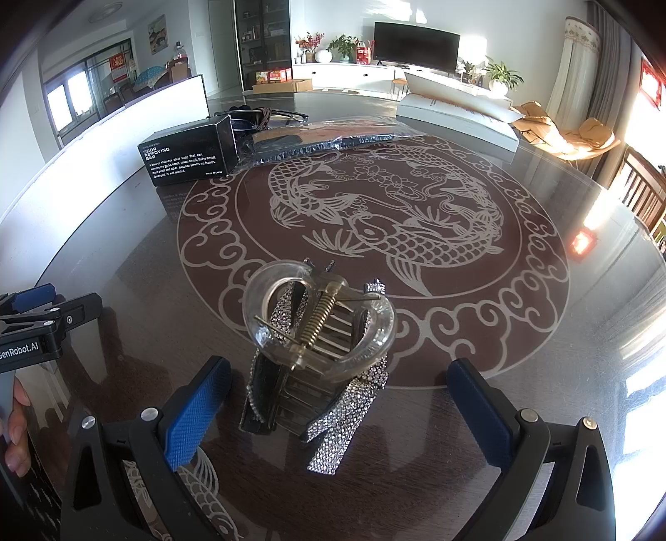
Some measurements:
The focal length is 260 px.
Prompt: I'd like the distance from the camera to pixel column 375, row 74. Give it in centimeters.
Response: 195.5 cm

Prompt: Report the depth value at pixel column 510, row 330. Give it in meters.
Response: 0.120 m

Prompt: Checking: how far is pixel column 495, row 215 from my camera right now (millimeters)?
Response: 181 mm

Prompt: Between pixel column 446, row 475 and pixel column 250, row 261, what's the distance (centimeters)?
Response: 15.5 cm

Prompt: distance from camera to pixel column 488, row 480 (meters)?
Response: 0.075 m

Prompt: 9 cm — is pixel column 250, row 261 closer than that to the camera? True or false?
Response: False

